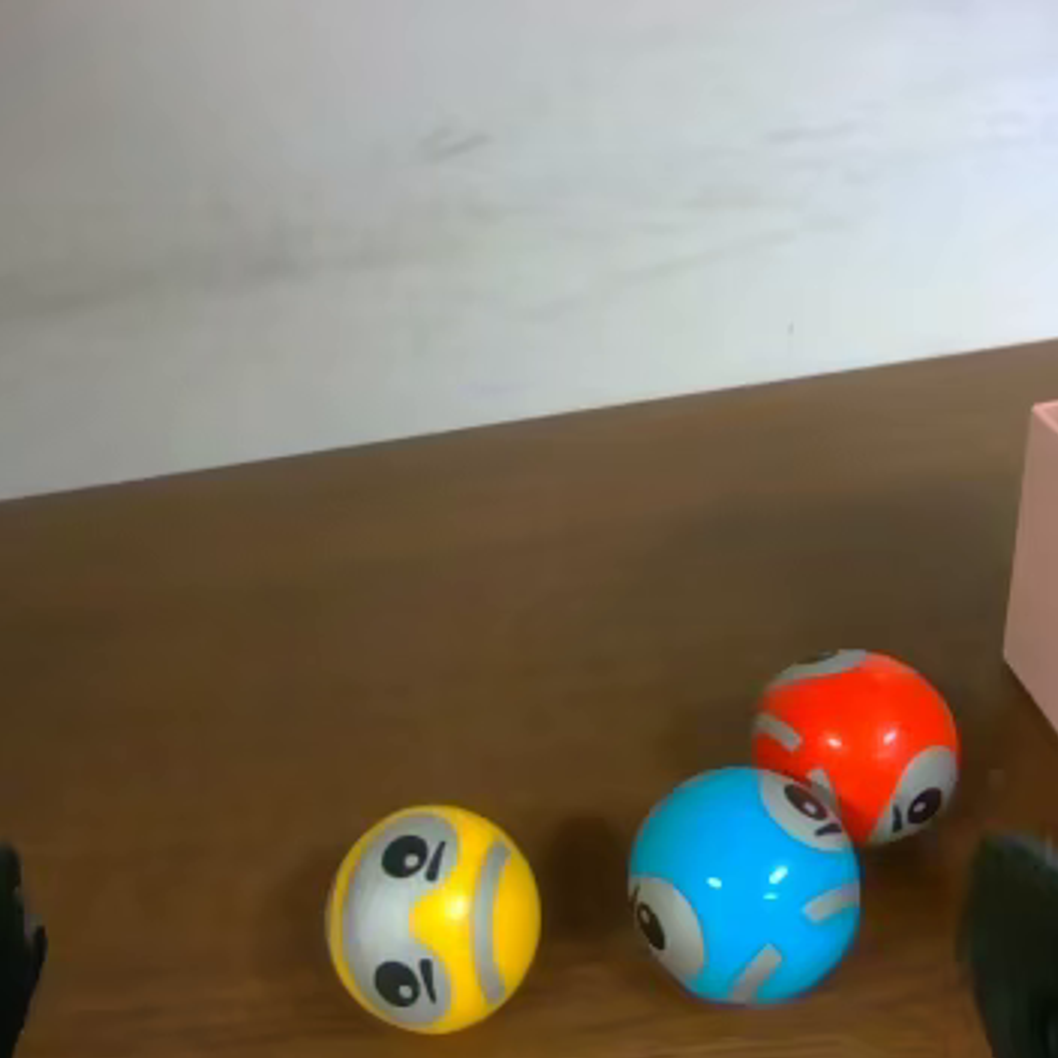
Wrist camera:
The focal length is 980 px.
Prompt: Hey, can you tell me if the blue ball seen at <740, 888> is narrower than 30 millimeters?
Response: no

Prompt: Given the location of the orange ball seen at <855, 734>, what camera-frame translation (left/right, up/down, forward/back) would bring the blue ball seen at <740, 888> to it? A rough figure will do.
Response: right by 41 millimeters / up by 29 millimeters / forward by 40 millimeters

